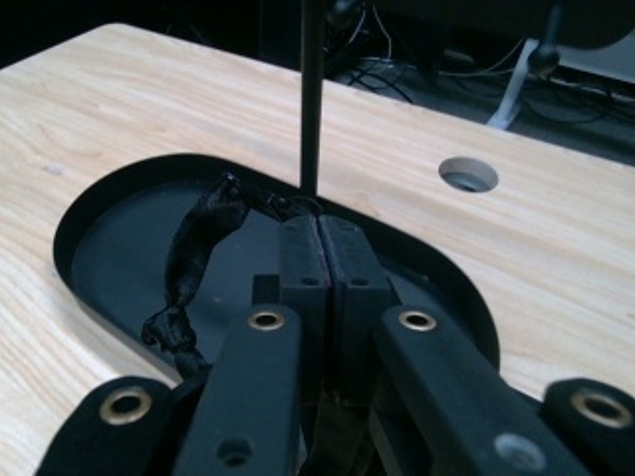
Next, the distance between the surface at column 370, row 359 and the surface at column 378, row 193. A rough figure will do. Reply in plain English. Answer: It's about 29 cm.
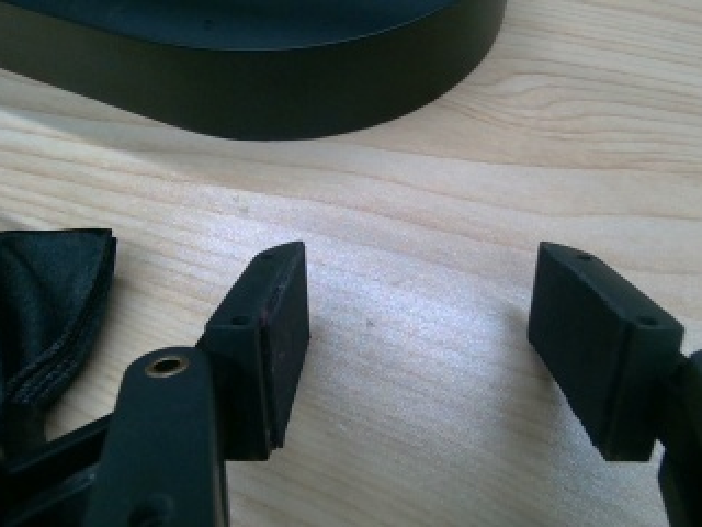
Next, the distance between the surface at column 652, row 460 and the surface at column 273, row 409. A rough figure will do. Reply in plain English. Answer: It's about 8 cm.
